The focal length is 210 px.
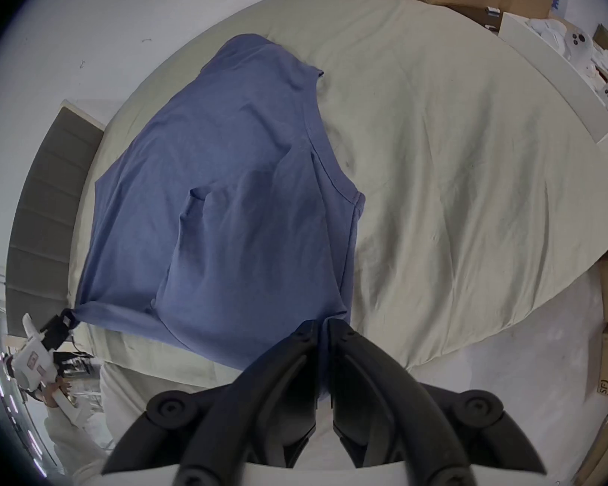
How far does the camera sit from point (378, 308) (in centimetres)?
16.1

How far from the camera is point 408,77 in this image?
187 millimetres

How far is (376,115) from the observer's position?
0.19m

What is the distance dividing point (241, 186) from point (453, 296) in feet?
0.70

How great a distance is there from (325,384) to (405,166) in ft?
0.60

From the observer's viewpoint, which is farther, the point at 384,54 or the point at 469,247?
the point at 384,54

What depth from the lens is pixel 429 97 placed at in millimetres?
174

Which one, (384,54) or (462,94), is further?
(384,54)

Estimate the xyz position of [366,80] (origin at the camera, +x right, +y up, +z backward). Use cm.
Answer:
(7.4, 20.3, -20.4)

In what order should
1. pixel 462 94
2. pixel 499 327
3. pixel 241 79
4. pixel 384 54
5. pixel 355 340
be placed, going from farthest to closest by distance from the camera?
pixel 241 79 > pixel 384 54 > pixel 462 94 > pixel 499 327 > pixel 355 340

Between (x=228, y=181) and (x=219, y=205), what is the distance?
0.03m

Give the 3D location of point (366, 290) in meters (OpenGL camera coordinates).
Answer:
(0.051, -0.040, -0.167)

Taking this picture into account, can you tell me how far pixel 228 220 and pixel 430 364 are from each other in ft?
0.75

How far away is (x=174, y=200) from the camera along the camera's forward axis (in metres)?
0.23

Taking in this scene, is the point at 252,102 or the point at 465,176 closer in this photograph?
the point at 465,176

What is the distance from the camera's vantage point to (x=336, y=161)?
7.37 inches

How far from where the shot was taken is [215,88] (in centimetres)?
26.3

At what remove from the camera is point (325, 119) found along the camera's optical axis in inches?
8.28

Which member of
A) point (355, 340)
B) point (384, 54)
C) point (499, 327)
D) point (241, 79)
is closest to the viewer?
point (355, 340)

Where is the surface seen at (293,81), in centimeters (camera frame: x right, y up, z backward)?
(-1.8, 20.9, -22.3)

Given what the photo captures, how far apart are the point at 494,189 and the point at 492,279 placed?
85mm

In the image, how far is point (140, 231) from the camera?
24.3cm

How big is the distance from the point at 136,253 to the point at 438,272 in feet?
1.17
